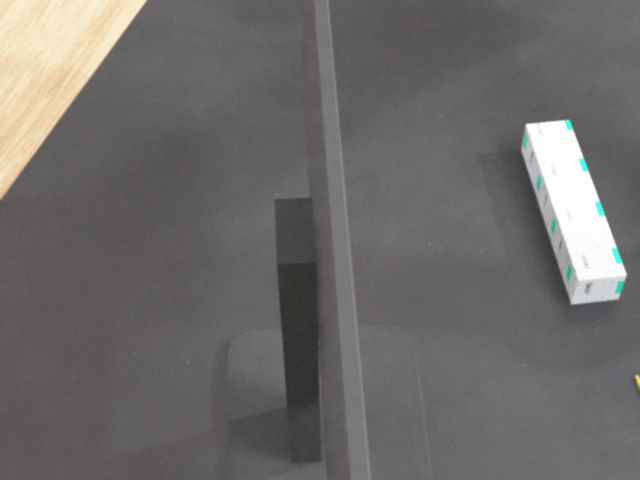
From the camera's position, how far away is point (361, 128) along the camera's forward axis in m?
1.169

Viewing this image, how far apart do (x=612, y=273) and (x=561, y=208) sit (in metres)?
0.085

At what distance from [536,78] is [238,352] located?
1.567 feet

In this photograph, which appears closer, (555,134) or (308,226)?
(308,226)

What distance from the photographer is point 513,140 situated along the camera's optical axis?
1155 mm

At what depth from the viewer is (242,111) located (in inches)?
46.75

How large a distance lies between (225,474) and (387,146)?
15.90 inches

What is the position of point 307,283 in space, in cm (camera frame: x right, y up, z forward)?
(-0.8, -2.8, 72.0)

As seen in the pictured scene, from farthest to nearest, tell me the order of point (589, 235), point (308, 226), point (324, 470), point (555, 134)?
point (555, 134) > point (589, 235) > point (324, 470) > point (308, 226)

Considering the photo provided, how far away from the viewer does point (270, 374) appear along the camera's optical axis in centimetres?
96.7

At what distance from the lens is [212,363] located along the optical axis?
987mm

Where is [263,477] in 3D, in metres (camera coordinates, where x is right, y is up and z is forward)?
(-0.046, -0.195, 0.905)

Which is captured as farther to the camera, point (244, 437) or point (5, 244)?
point (5, 244)

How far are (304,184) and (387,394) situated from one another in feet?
0.866

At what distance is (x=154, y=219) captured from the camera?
109.3 centimetres

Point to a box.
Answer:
(572, 213)

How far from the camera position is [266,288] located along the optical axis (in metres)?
1.038

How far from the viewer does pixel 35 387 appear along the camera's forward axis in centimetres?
97.3
